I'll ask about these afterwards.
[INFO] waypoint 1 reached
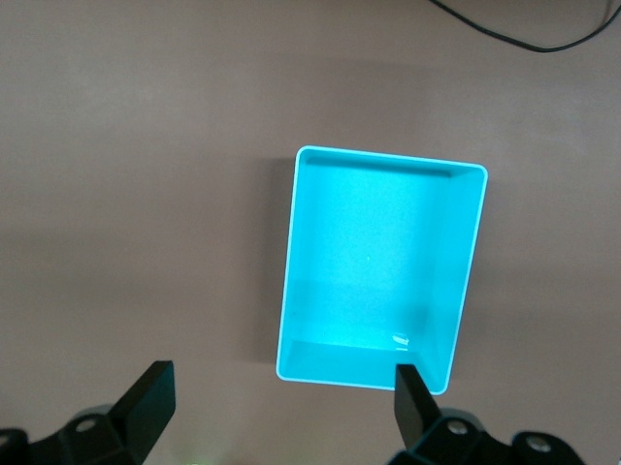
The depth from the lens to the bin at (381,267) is 56 cm.
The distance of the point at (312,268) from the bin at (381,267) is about 10 cm.
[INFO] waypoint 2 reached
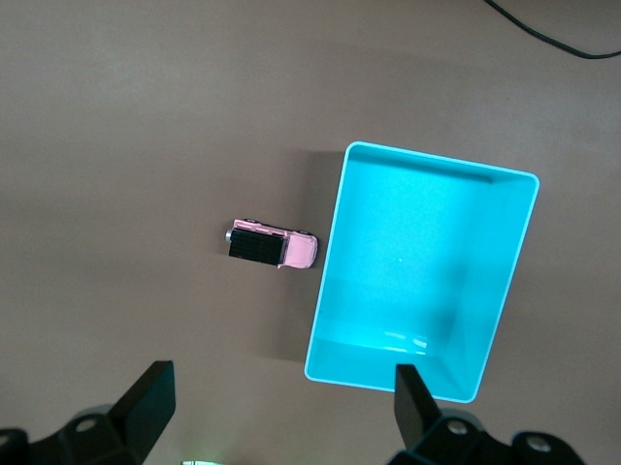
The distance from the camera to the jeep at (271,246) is 51 cm.
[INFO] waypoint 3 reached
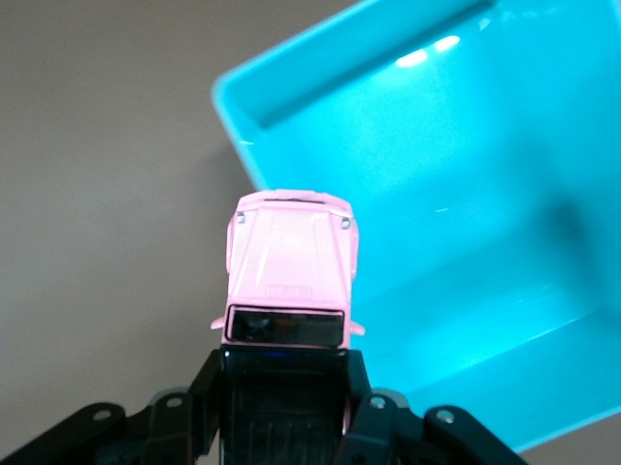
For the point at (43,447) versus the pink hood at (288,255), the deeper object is the pink hood at (288,255).
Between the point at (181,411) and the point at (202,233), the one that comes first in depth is the point at (181,411).
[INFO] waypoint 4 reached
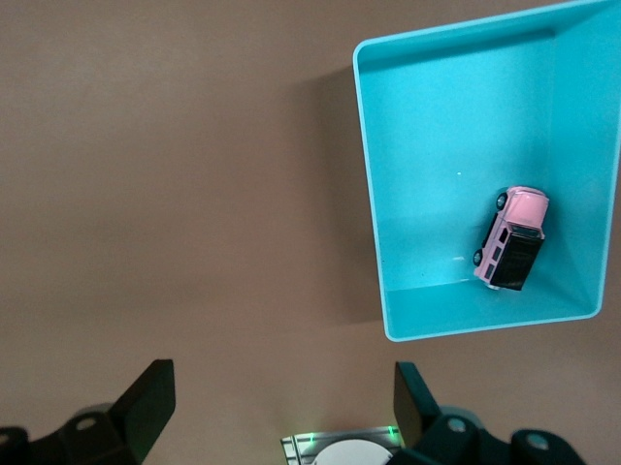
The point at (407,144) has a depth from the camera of 43 cm.
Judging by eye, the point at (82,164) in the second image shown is 52 cm from the camera.
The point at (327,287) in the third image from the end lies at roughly 56 cm from the camera.
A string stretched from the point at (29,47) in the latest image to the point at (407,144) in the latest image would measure 43 cm.
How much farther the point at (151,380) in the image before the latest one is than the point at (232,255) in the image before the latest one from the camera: 19 cm.
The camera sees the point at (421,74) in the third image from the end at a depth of 49 cm.
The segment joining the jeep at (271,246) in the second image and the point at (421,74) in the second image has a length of 30 cm.
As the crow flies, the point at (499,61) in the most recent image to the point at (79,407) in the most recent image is 75 cm.
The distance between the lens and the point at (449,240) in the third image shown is 31 cm.
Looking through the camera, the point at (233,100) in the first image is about 52 cm away.
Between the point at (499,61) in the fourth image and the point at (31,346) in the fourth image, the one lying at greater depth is the point at (31,346) in the fourth image.
